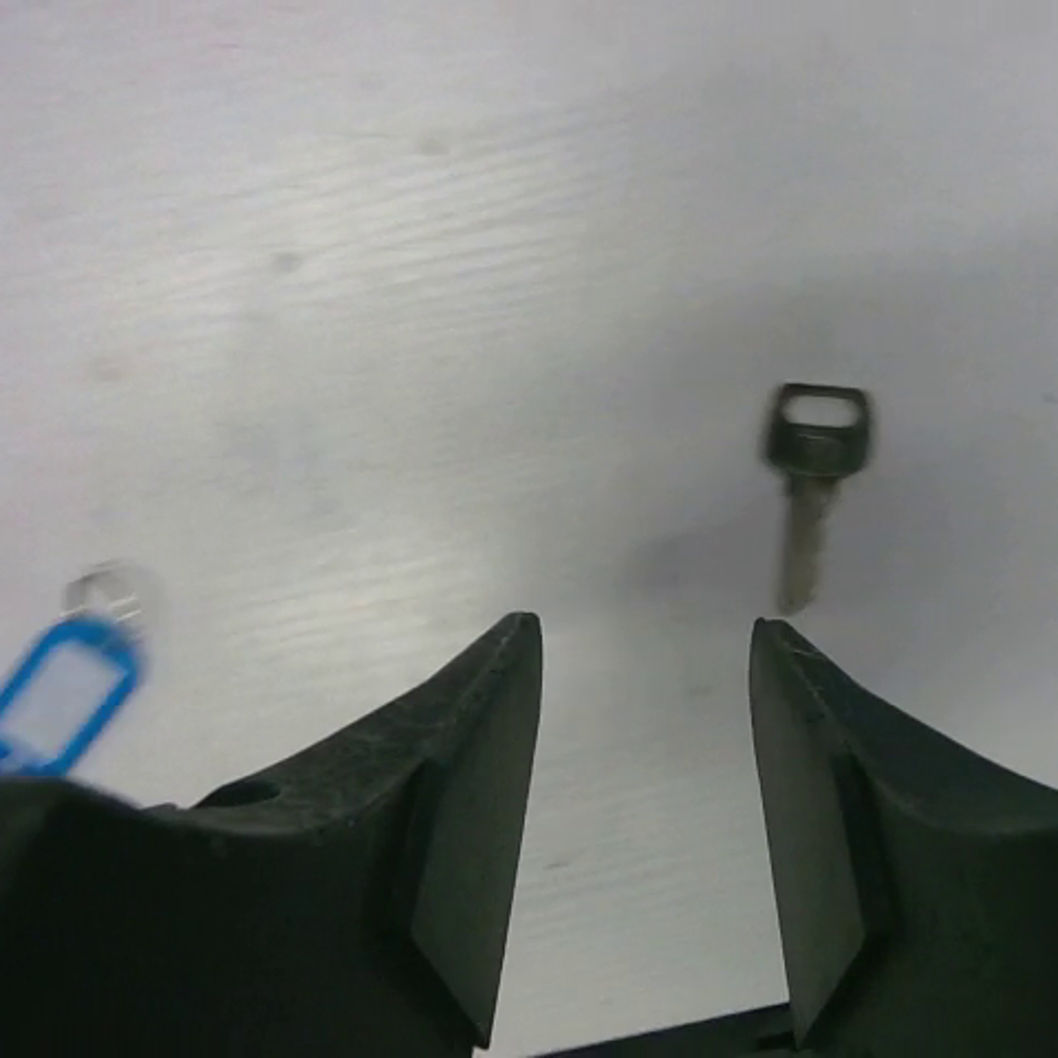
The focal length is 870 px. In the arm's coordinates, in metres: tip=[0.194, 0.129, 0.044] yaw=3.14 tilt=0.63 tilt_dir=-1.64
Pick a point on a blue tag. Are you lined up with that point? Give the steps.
Blue tag: at (76, 677)
Where the gripper would land if lowered vertically: (638, 559)
Gap right in the picture: about -0.128 m
Gap up in the picture: about -0.027 m
Picture right, in the arm's axes = (cos(yaw), sin(yaw)) = (cos(3.14), sin(3.14)) = (-1.000, 0.002)
Picture up, in the arm's axes = (-sin(yaw), cos(yaw)) = (-0.002, -1.000)
Move = gap right * picture right + gap up * picture up = -0.128 * (-1.000, 0.002) + (-0.027) * (-0.002, -1.000) = (0.128, 0.027) m
Target = tip + move = (0.194, 0.129) + (0.128, 0.027) = (0.322, 0.156) m
Distance to move = sqrt(0.128^2 + 0.027^2) = 0.131 m
Lined up (within 0.02 m)? 0.131 >= 0.02, so no
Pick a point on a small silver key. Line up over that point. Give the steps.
Small silver key: at (821, 424)
Where the gripper would land if lowered vertically: (638, 559)
Gap right in the picture: about 0.039 m
Gap up in the picture: about 0.030 m
Picture right, in the arm's axes = (cos(yaw), sin(yaw)) = (cos(3.14), sin(3.14)) = (-1.000, 0.002)
Picture up, in the arm's axes = (-sin(yaw), cos(yaw)) = (-0.002, -1.000)
Move = gap right * picture right + gap up * picture up = 0.039 * (-1.000, 0.002) + 0.030 * (-0.002, -1.000) = (-0.039, -0.030) m
Target = tip + move = (0.194, 0.129) + (-0.039, -0.030) = (0.155, 0.099) m
Distance to move = sqrt((-0.039)^2 + (-0.030)^2) = 0.049 m
Lined up already (within 0.02 m)? 0.049 >= 0.02, so no
